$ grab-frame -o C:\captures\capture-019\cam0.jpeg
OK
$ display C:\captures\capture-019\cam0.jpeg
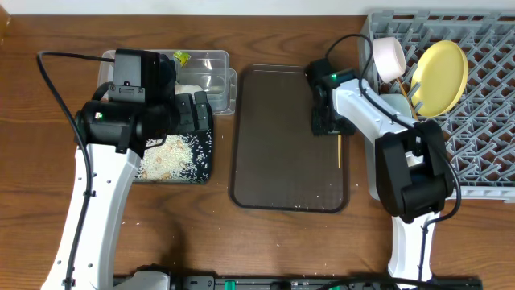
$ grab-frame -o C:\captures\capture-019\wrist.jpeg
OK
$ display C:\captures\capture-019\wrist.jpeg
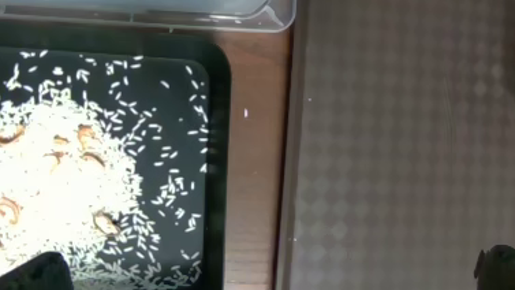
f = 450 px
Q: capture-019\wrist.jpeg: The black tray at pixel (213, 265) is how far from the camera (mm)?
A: About 326mm.
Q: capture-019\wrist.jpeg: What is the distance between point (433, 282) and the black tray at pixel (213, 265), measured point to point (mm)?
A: About 186mm.
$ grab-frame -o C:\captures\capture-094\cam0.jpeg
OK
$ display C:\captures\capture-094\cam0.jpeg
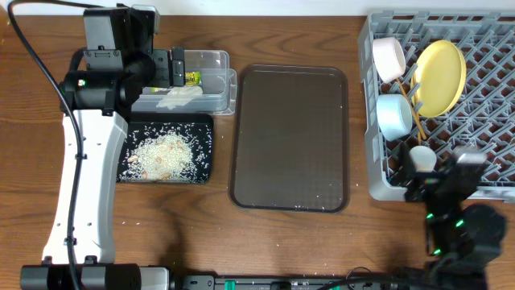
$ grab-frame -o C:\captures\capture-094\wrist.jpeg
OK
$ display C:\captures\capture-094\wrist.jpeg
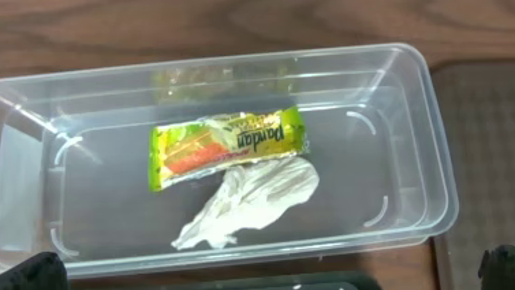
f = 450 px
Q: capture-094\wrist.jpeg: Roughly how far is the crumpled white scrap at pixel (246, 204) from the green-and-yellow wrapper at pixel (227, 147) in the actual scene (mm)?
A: About 51mm.
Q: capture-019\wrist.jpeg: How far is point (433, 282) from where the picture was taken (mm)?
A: About 373mm.
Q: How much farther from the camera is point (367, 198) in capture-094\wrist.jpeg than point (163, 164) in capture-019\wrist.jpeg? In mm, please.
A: 56mm.
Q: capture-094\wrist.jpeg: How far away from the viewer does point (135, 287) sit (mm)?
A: About 368mm.
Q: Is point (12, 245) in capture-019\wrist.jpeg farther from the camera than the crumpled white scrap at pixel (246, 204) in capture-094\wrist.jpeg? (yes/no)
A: No.
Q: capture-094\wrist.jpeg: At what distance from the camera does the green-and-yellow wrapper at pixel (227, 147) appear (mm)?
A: About 371mm.
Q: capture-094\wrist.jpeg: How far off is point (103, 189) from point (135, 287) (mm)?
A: About 88mm.
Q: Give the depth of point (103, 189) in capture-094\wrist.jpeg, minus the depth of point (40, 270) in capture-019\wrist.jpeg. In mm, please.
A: 301mm.
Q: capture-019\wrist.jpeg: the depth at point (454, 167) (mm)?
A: About 376mm.
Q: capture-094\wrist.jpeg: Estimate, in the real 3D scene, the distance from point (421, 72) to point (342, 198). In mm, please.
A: About 131mm.
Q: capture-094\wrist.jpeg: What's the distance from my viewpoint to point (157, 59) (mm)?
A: About 427mm.
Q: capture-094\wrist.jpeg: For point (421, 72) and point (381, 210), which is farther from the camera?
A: Point (381, 210).
